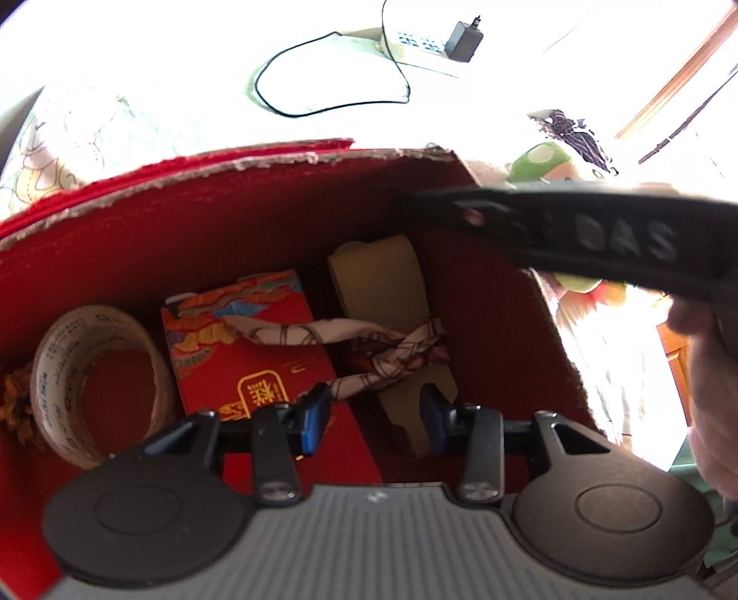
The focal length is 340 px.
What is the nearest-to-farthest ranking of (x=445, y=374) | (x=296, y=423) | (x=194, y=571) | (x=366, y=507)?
(x=194, y=571)
(x=366, y=507)
(x=296, y=423)
(x=445, y=374)

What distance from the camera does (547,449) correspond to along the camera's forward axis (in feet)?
0.233

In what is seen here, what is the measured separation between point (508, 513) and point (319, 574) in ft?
0.121

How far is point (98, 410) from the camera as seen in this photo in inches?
6.55

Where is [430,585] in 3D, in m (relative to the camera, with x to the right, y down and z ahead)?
(0.008, 0.041, 0.037)

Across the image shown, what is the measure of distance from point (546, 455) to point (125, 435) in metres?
0.233

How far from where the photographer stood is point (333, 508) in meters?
0.055

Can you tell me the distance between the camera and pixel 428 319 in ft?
0.681

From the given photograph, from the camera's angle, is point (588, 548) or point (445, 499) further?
point (445, 499)

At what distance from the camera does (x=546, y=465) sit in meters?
0.068

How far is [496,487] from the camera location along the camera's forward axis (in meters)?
0.060

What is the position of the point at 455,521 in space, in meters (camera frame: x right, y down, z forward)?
(0.014, 0.039, 0.051)

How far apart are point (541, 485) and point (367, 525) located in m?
0.037

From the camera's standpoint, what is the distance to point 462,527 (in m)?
0.050

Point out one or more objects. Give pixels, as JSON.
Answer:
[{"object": "patterned ribbon", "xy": [369, 346]}, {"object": "red patterned packet", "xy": [249, 351]}, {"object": "red box", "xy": [277, 194]}]

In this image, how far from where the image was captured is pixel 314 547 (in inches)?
1.77

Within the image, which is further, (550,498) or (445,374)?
(445,374)

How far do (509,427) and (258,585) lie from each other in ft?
0.263
